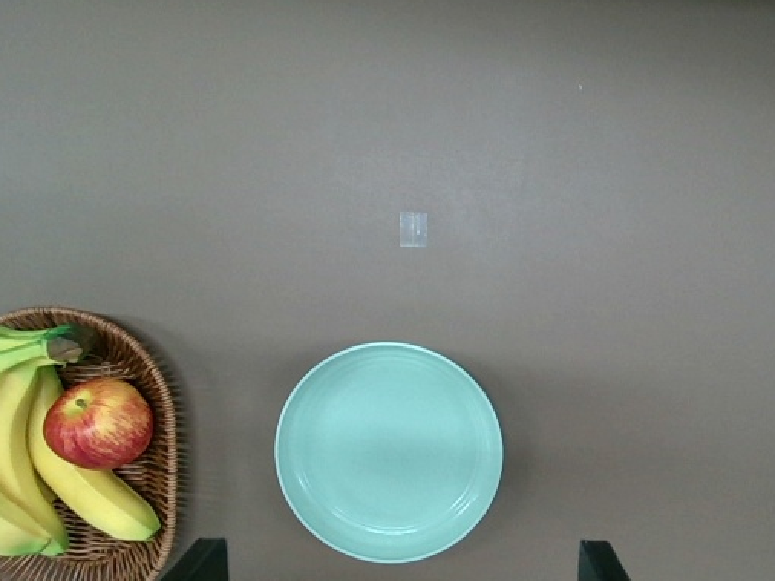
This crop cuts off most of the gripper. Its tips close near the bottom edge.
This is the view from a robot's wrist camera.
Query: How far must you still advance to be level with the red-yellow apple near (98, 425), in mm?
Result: That'd be 299 mm.
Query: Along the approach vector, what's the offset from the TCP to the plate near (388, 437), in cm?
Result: 36.2 cm from the fingertips.
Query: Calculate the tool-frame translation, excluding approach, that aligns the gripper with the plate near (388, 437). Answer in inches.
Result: Move the gripper 1.5 in to the left and 2.6 in down.
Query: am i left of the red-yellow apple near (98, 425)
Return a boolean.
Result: False
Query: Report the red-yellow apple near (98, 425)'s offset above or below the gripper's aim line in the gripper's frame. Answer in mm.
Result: You'd move 40 mm down.
